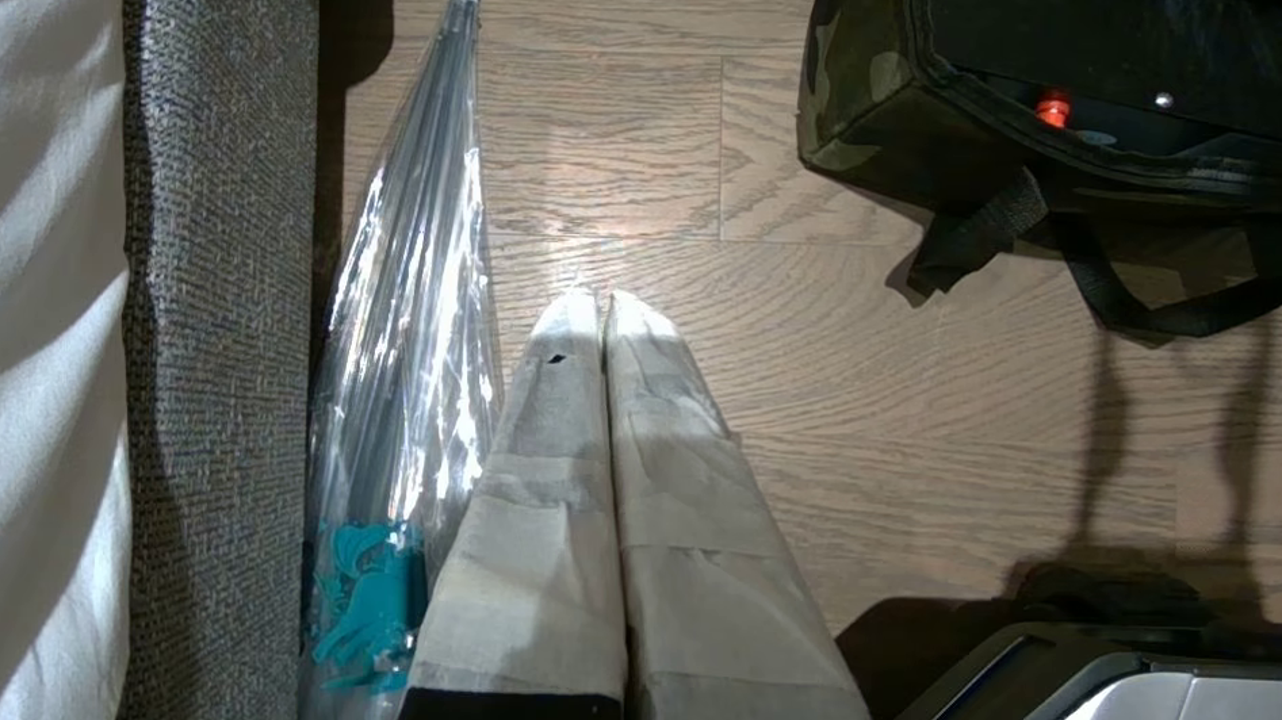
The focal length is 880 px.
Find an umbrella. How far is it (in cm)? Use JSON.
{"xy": [402, 401], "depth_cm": 55.6}
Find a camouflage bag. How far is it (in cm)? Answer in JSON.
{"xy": [921, 133], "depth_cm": 50.5}
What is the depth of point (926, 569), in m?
0.60
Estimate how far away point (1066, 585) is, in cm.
56.2
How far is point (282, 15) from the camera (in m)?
0.43
